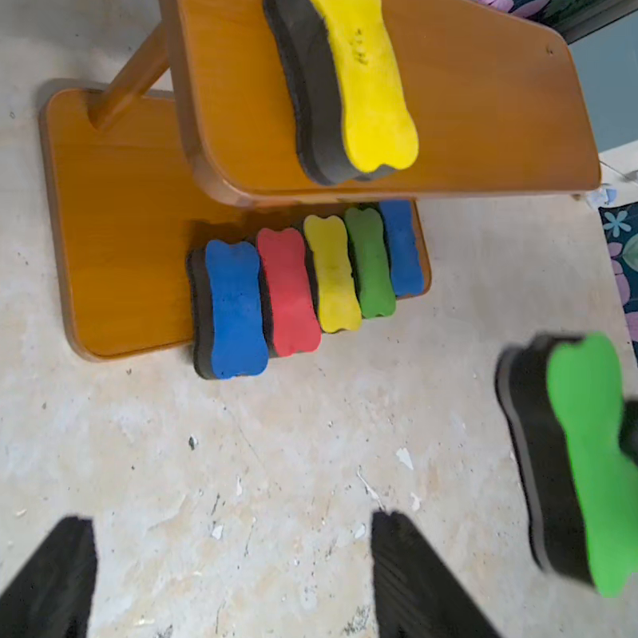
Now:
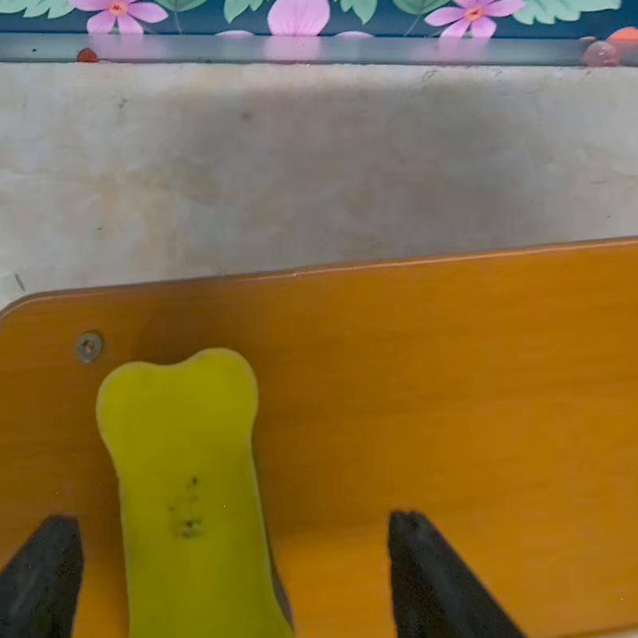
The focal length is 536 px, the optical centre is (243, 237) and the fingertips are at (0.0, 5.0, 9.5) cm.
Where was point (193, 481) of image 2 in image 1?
[358, 31]
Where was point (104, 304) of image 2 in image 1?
out of view
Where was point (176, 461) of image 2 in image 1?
[349, 16]
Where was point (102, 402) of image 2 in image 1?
out of view
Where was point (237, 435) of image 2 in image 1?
[375, 13]
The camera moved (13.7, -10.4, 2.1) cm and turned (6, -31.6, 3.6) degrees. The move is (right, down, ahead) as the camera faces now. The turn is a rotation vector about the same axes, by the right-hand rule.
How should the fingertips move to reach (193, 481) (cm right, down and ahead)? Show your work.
Same point in image 1: (358, 31)
Lens distortion: small
Without the rotation = (358, 31) rotated by (-6, 31.6, -3.6) degrees = (722, 18)
Disparity in x = 722 - 193 = 529 px
Pixels from centre = 722 - 243 = 479 px
Depth = (focal length * move right - pixels from centre * move ahead) / disparity = (536 * 13.7 - 479 * 2.1) / 529 = (7343.2 - 1005.9) / 529 = 6337.3 / 529 = 12.0 cm
Right of the camera: about -1.1 cm
Down from the camera: about 5.1 cm
From the fingertips = (right, down, depth) - fingertips = (-1.1, 5.1, 12.0) - (0.0, 5.0, 9.5) = (-1.1, 0.1, 2.5) cm
Would closing now pinch that exact spot? no
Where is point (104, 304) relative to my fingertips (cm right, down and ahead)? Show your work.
Same point in image 1: out of view, so can't triangulate
Depth: about 15.1 cm
Right of the camera = (x - centre x) * depth / focal length = (104 - 243) * 15.1 / 536 = -3.9 cm
Down from the camera = (y - centre y) * depth / focal length = (304 - 237) * 15.1 / 536 = 1.9 cm
From the fingertips = (right, down, depth) - fingertips = (-3.9, 1.9, 15.1) - (0.0, 5.0, 9.5) = (-3.9, -3.1, 5.6) cm
Would closing now pinch that exact spot? no
